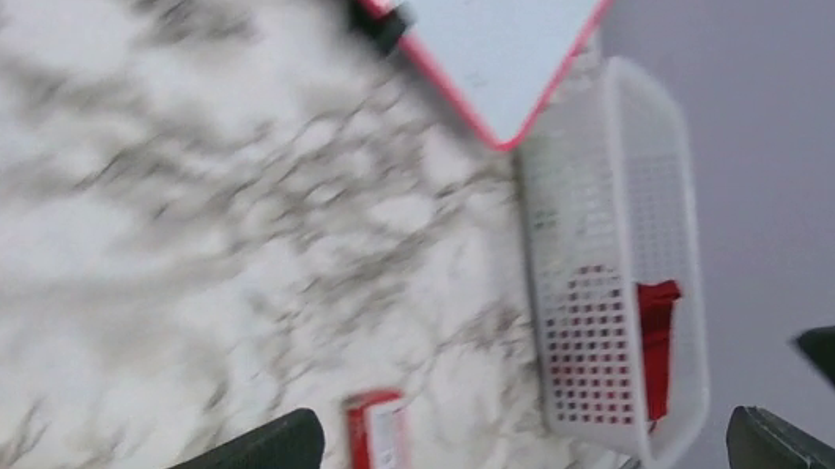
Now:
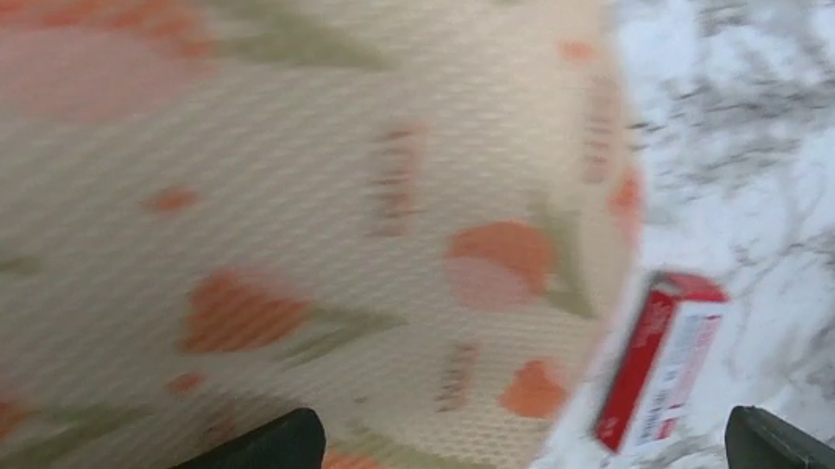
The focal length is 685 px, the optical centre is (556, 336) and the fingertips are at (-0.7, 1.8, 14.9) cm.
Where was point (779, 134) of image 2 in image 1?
[386, 284]
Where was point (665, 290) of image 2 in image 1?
[355, 406]
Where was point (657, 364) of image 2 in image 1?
[374, 454]
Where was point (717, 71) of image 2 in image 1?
[320, 267]
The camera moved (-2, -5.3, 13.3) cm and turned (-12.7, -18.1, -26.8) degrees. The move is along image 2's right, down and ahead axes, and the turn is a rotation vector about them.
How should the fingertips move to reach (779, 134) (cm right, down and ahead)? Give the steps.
Match in image 1: (386, 284)
Lens distortion: small
With the camera's turn undone = (386, 284) rotated by (12.7, 18.1, 26.8) degrees = (675, 109)
Parallax in x = 675 - 779 = -104 px
Pixels from centre = 675 - 556 = 119 px
Depth = (focal length * move right - pixels from centre * move ahead) / parallax = (685 * (-2) - 119 * 13.3) / (-104) = (-1370 - 1582.7) / (-104) = -2952.7 / (-104) = 28.4 cm
Right of the camera = (x - centre x) * depth / focal length = (779 - 556) * 28.4 / 685 = 9.2 cm
Down from the camera = (y - centre y) * depth / focal length = (134 - 336) * 28.4 / 685 = -8.4 cm
From the fingertips = (right, down, depth) - fingertips = (9.2, -8.4, 28.4) - (-0.7, 1.8, 14.9) = (9.9, -10.2, 13.5) cm
If I closed now, would that point be between the fingertips? no
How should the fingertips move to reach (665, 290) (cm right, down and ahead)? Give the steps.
Match in image 1: (355, 406)
Lens distortion: small
With the camera's turn undone = (355, 406) rotated by (12.7, 18.1, 26.8) degrees = (594, 212)
Parallax in y = 212 - 290 = -78 px
Pixels from centre = 212 - 336 = -124 px
Depth = (focal length * move down - pixels from centre * move ahead) / parallax = (685 * (-5.3) - (-124) * 13.3) / (-78) = (-3630.5 - (-1649.2)) / (-78) = -1981.3 / (-78) = 25.4 cm
Right of the camera = (x - centre x) * depth / focal length = (665 - 556) * 25.4 / 685 = 4.0 cm
Down from the camera = (y - centre y) * depth / focal length = (290 - 336) * 25.4 / 685 = -1.7 cm
From the fingertips = (right, down, depth) - fingertips = (4.0, -1.7, 25.4) - (-0.7, 1.8, 14.9) = (4.7, -3.5, 10.5) cm
If I closed now, would that point be between the fingertips? no
